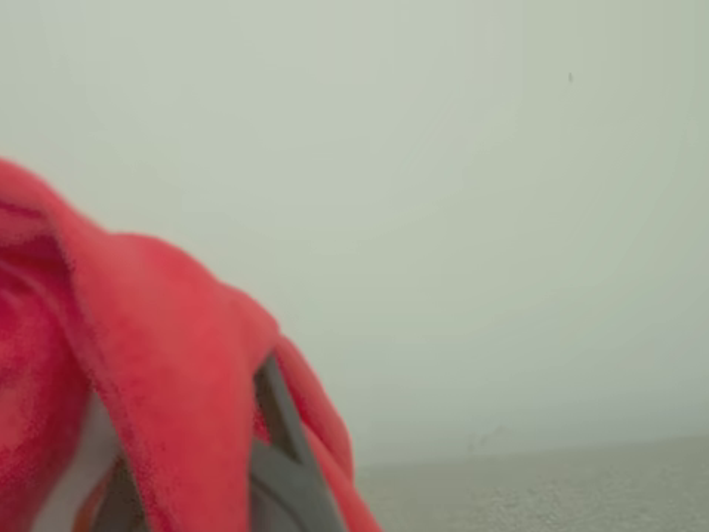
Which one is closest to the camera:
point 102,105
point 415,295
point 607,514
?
point 607,514

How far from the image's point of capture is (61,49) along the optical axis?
2.064 ft

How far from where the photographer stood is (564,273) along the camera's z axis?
2.603 feet

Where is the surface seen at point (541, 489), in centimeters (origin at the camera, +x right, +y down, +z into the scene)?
(12.2, 14.7, 50.3)

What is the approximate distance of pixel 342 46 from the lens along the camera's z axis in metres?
0.681

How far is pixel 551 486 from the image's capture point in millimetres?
507

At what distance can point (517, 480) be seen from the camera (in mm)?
513

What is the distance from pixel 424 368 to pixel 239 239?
24.0 centimetres

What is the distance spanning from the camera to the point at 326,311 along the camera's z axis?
2.468 feet

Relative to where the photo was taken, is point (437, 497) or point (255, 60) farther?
point (255, 60)

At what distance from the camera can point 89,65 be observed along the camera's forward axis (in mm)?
638

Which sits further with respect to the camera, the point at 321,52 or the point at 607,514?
the point at 321,52

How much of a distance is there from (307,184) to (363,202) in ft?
0.185

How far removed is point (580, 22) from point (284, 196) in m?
0.285

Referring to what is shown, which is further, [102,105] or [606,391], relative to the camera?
[606,391]

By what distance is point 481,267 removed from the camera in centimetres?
77.3

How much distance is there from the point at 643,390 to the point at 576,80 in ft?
1.110

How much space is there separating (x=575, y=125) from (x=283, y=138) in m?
0.263

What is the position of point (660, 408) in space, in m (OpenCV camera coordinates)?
(0.326, 0.157, 0.866)

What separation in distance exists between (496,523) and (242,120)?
1.341 ft

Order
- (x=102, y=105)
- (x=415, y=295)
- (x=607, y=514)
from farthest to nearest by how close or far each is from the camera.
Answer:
(x=415, y=295), (x=102, y=105), (x=607, y=514)

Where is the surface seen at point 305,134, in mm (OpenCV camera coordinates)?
(-46, -118, 696)

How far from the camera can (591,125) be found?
75.0cm
